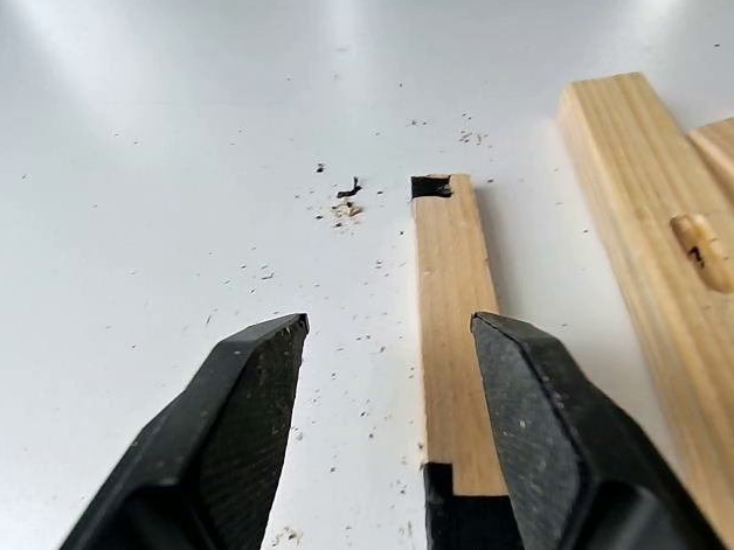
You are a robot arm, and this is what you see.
Query: I'd like the distance from the camera to the crossbar located at (452, 346). I need it in inches.
Result: 4.6
Query: In three-dimensional space, how far apart are the crossbar located at (452, 346) and point (580, 335)? I need it in inches.
Result: 1.7
Query: How much farther than point (689, 315) is point (547, 146) from the camera? I need it in inches.
Result: 2.7
Query: Straight-line distance, point (369, 208) to point (205, 244)? I need it in inches.
Result: 2.9
Query: camera to point (116, 397) distance pls
I need it in inches.
Result: 4.6
Query: Give an estimate of the distance between point (689, 315) and point (547, 146). I need it in inches.
Result: 4.0
Query: i need the depth for point (369, 208)
I need it in inches.
Result: 6.3
Query: I'm trying to figure out if point (205, 260) or point (580, 335) is closer to the camera. Which?
Result: point (580, 335)
